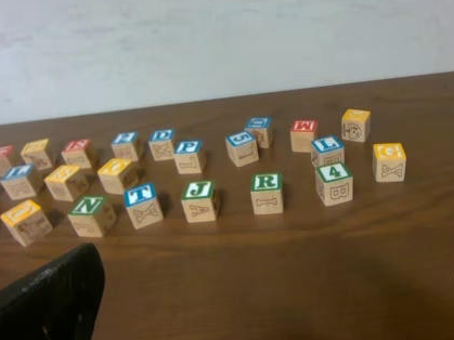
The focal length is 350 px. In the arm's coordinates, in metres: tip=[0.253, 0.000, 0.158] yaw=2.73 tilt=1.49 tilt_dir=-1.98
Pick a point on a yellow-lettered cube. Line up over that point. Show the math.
Yellow-lettered cube: pixel (118, 177)
Spot straight below the gripper: below the picture
Gap right in the picture ≈ -0.192 m
Gap up in the picture ≈ 0.262 m
Picture right, in the arm's axes = (cos(yaw), sin(yaw)) = (cos(2.73), sin(2.73)) = (-0.916, 0.400)
Picture up, in the arm's axes = (-sin(yaw), cos(yaw)) = (-0.400, -0.916)
Move = gap right · picture right + gap up · picture up = -0.192 · (-0.916, 0.400) + 0.262 · (-0.400, -0.916) = (0.071, -0.317) m
New position = tip + move = (0.253, 0.000) + (0.071, -0.317) = (0.324, -0.317) m
Length of the move = √(0.071² + (-0.317)²) = 0.325 m
Lined up already (within 0.02 m)? 0.325 ≥ 0.02, so no
